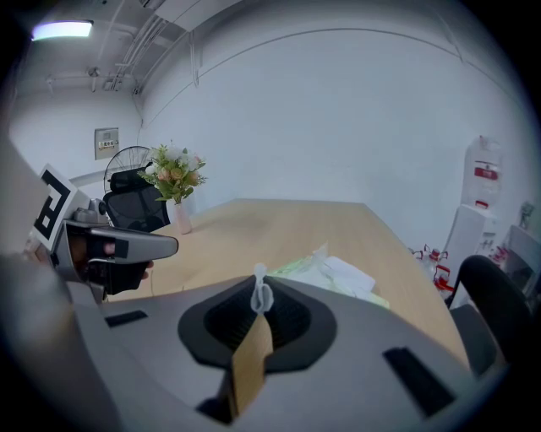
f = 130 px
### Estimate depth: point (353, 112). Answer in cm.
It's 56.2 cm away.

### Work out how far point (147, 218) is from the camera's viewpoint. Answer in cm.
About 89.4 cm.

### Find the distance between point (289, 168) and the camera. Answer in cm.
It's about 85.3 cm away.

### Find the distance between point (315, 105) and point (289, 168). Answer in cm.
That's roughly 46.0 cm.

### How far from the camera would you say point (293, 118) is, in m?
About 0.727 m from the camera.

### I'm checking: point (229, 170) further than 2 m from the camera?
no

